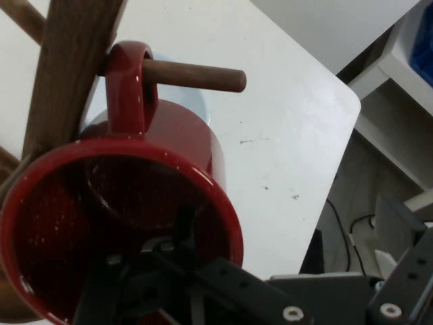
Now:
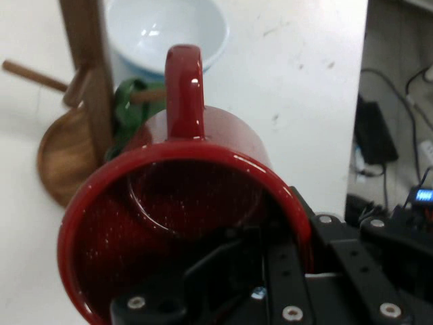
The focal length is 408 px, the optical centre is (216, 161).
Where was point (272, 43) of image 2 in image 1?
[246, 154]
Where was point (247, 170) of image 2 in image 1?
moved
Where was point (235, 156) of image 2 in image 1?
moved
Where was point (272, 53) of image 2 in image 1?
[242, 163]
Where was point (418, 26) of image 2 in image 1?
[377, 173]
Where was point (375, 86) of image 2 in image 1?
[324, 214]
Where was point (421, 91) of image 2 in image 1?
[364, 234]
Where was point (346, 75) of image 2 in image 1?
[307, 212]
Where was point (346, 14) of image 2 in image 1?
[323, 151]
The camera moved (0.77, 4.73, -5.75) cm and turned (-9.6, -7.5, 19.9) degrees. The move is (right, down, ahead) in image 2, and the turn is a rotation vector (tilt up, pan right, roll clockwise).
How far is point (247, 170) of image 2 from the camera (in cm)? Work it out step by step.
Match in image 1: it moved, so can't triangulate
Estimated depth ≈ 13.8 cm
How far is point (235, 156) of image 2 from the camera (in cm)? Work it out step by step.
Match in image 1: it moved, so can't triangulate
Estimated depth ≈ 13.7 cm
